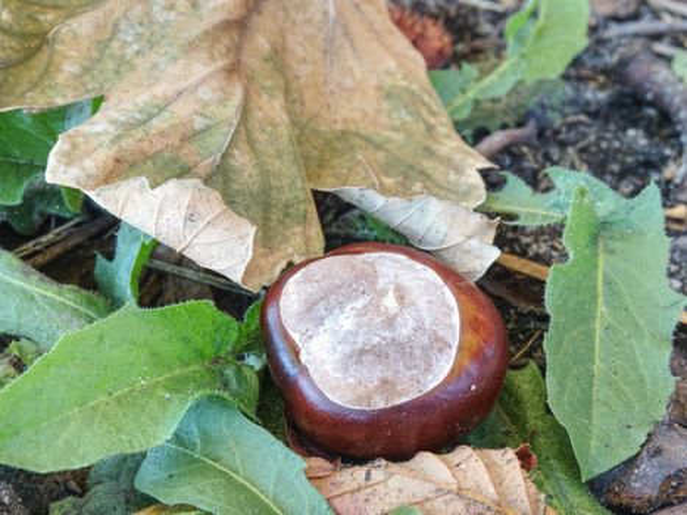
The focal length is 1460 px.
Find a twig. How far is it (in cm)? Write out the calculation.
Pixel: (197, 277)
Edges: (147, 262), (253, 293)
Span in the image = √((253 − 147)² + (293 − 262)²) = 110 px
Real span ≈ 1.6 cm
Depth = focal length × real span ÷ span in the image = 1460 × 1.6 ÷ 110 = 21.2 cm
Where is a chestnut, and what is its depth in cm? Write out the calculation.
Pixel: (383, 352)
Edges: (262, 322), (503, 378)
Span in the image = √((503 − 262)² + (378 − 322)²) = 247 px
Real span ≈ 3.2 cm
Depth = focal length × real span ÷ span in the image = 1460 × 3.2 ÷ 247 = 18.9 cm
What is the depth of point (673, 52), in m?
0.268
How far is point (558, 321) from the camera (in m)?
0.198
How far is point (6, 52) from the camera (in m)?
0.211
